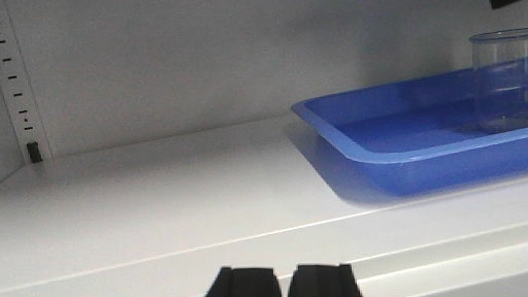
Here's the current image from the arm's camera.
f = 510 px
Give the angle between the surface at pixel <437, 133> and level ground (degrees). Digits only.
2
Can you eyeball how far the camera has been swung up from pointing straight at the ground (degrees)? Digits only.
76
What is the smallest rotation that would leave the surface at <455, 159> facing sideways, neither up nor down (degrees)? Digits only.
32
